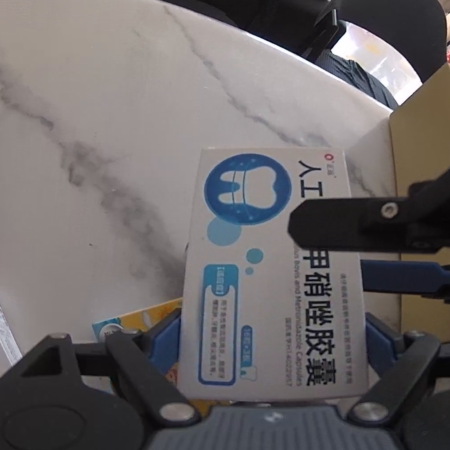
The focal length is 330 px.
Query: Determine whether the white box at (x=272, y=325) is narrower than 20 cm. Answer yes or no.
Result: Yes.
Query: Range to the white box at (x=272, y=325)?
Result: Roughly 5.3 in from the viewpoint.
